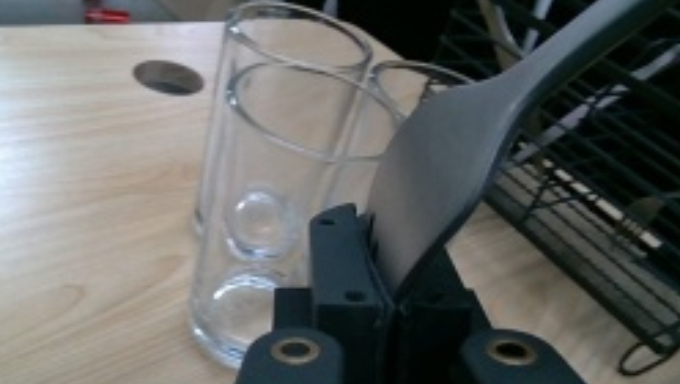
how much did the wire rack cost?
Can't tell from the photo.
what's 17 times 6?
102
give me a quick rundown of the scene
A black gripper is in the foreground with a dark grey utensil between its jaws. Behind it are clear cylindrical glasses on a wood-look table, with a black wire rack off to the right. There's also a round hole in the tabletop on the left.
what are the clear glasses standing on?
They're standing on a light wood-grain tabletop.
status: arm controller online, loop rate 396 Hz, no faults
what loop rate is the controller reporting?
It's reporting a loop rate of 396 Hz.
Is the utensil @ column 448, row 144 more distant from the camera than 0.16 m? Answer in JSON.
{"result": false}
